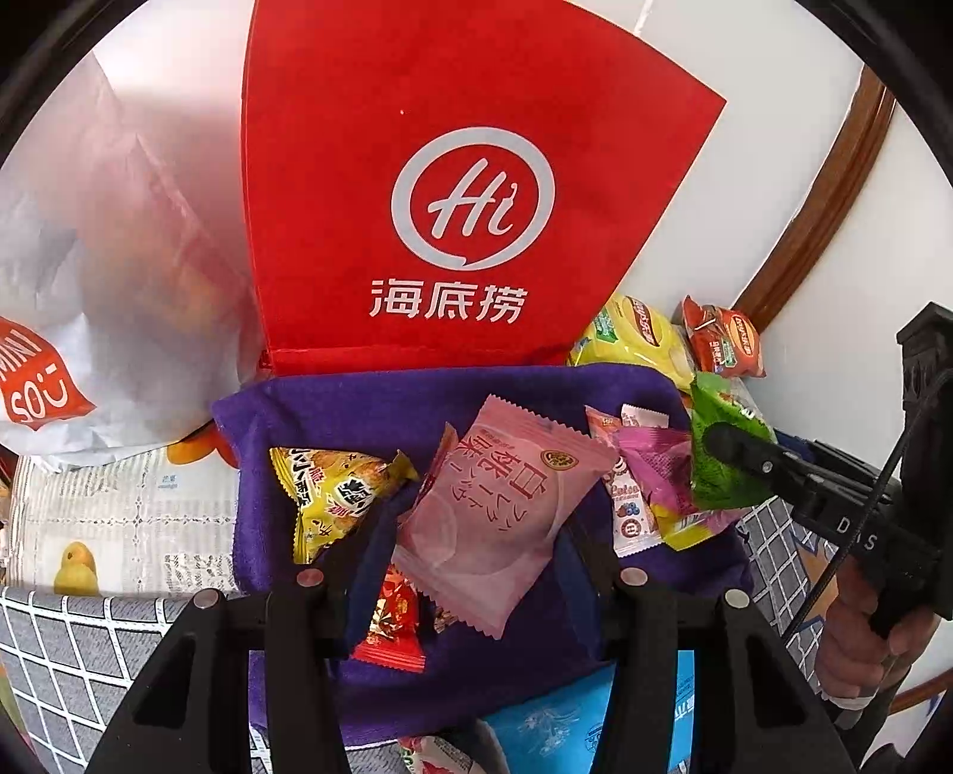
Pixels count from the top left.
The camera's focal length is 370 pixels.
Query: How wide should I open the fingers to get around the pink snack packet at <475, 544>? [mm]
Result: 42 mm
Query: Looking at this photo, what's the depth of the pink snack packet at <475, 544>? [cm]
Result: 10.3 cm
